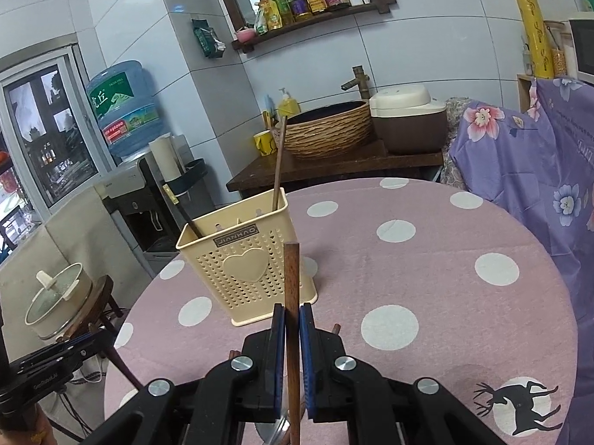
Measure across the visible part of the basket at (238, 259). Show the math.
Real span ≈ 16.8 cm
Opposite edges: (225, 207), (268, 317)
Apparent span = sqrt((268 - 225)^2 + (317 - 207)^2) = 118 px
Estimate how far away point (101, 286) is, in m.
0.608
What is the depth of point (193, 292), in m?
0.488
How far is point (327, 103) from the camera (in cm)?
112.3
